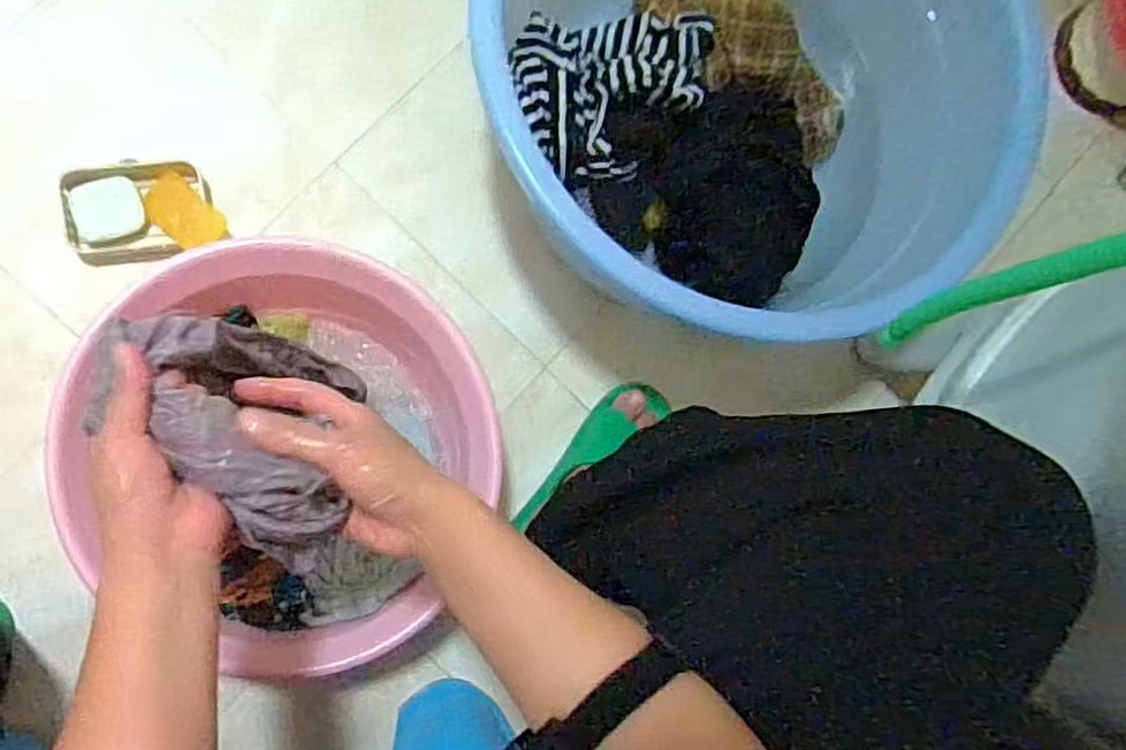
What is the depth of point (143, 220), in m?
0.706
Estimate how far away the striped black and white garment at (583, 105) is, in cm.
67.1
